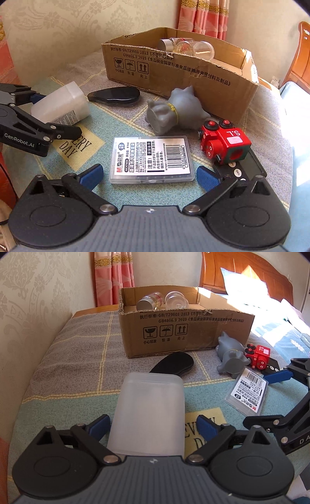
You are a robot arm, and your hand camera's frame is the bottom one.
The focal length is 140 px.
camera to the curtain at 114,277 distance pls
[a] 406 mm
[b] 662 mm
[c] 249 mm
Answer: b
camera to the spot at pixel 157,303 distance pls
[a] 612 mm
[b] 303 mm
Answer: b
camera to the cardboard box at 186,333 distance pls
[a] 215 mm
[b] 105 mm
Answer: a
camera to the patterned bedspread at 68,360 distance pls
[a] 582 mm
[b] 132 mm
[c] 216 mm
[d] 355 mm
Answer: c
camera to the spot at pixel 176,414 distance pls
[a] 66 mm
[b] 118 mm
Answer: b
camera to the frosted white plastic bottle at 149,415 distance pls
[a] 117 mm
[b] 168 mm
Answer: a
